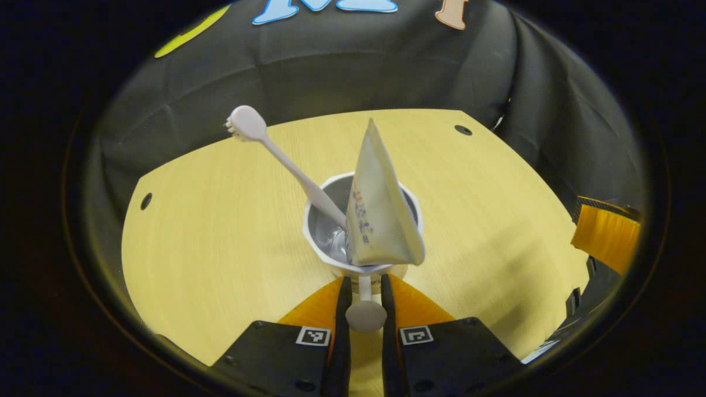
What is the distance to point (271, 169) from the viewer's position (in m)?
0.28

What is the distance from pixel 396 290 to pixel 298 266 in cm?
11.5

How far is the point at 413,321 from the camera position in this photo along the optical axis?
7.4cm

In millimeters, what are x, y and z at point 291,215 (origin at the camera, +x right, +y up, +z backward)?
(-77, -25, -223)

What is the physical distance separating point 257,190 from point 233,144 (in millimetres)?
187

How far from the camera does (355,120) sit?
37.6cm

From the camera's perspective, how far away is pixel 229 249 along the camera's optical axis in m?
0.19

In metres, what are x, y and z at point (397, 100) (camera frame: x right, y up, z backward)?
(0.125, 0.323, -0.462)

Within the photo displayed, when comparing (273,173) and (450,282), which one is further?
(273,173)

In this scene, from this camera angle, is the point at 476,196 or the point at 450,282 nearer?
the point at 450,282

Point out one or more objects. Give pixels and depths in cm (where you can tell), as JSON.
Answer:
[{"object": "white plastic cup", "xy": [326, 238]}, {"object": "yellow wooden worktop", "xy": [220, 241], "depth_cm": 19.6}]

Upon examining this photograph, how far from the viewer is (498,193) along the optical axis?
0.25 m

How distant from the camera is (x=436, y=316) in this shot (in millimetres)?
74

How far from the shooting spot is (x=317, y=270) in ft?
0.60

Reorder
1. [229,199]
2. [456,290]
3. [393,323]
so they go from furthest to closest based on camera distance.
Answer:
[229,199]
[456,290]
[393,323]

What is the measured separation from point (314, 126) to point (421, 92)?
33.7 cm

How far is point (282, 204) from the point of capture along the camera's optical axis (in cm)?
23.3

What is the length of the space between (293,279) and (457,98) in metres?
0.67
